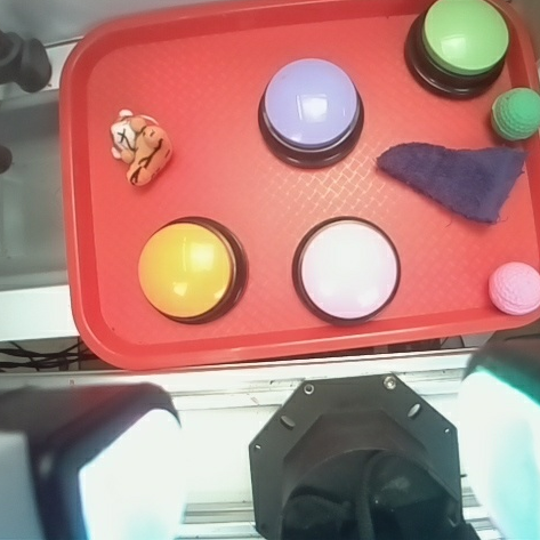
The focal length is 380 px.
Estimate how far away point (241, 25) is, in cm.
31.5
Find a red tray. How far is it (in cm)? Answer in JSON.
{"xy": [195, 66], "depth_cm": 31.7}
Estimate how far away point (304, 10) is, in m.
0.31
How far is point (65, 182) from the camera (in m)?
0.29
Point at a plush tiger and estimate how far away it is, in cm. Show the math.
Location: (142, 145)
Opposite edges: (119, 112), (157, 172)
Size in pixels = √((157 − 119)² + (172 − 112)²) = 71 px
Actual size ≈ 5.8 cm
Distance = focal length × actual size ÷ size in pixels = 380 × 5.8 ÷ 71 = 31.0 cm
